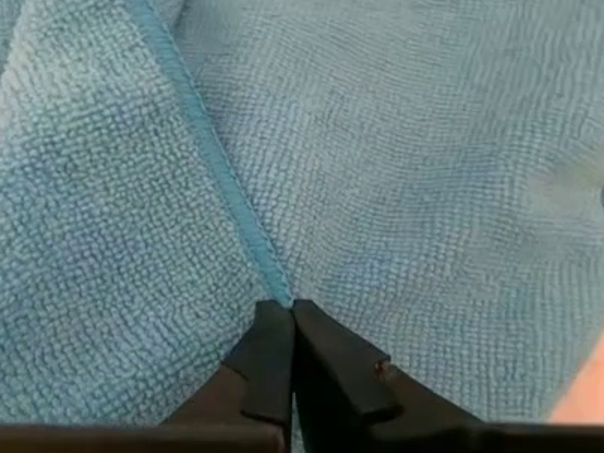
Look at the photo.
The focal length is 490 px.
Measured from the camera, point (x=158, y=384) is 10 cm away.
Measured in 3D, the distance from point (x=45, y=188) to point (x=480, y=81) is 12 cm.
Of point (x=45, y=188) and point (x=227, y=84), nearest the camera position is point (x=45, y=188).
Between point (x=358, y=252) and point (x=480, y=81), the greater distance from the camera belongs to point (x=480, y=81).
